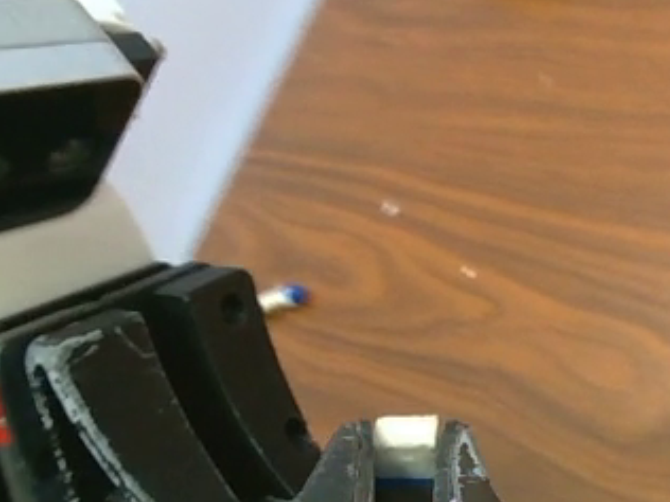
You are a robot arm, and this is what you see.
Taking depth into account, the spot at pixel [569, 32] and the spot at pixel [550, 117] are 48 mm apart.
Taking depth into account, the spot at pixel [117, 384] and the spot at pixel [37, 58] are 62 mm apart.
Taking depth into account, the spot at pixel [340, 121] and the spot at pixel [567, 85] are 195 mm apart.
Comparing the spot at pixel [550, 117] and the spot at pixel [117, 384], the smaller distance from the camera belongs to the spot at pixel [117, 384].
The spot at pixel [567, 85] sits 396 mm from the camera.
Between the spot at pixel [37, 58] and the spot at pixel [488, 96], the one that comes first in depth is the spot at pixel [37, 58].
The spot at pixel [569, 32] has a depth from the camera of 412 mm.
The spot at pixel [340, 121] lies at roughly 560 mm from the camera.
